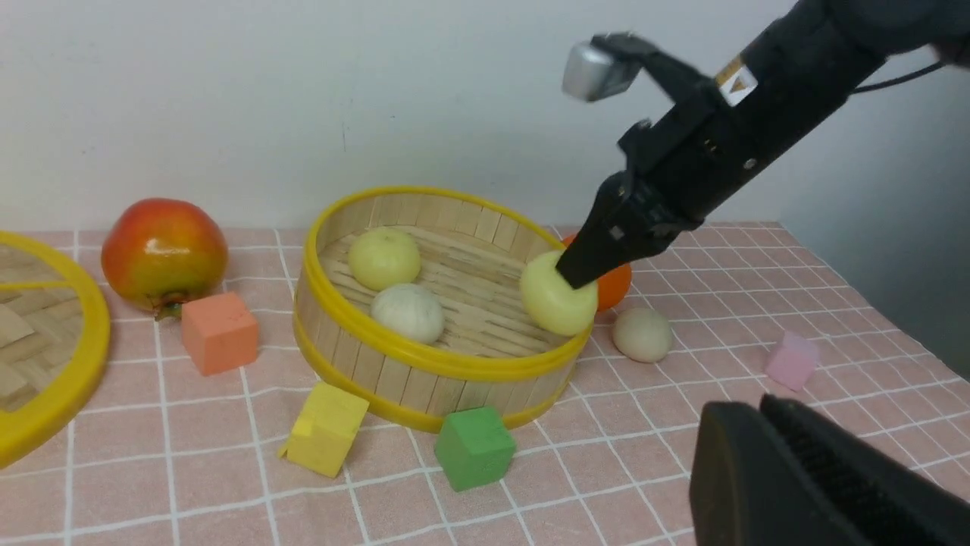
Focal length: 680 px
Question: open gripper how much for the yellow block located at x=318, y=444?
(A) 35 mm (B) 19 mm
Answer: A

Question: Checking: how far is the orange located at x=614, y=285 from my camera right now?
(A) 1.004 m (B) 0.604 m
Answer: B

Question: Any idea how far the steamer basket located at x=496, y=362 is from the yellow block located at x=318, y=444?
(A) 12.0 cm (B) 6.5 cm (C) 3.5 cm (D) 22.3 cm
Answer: A

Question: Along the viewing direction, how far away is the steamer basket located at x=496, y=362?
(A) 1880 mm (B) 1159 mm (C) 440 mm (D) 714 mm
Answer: C

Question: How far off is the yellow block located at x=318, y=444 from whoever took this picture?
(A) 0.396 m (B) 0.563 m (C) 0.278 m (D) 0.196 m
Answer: A

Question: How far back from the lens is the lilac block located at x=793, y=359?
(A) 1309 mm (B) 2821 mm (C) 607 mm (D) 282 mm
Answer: C

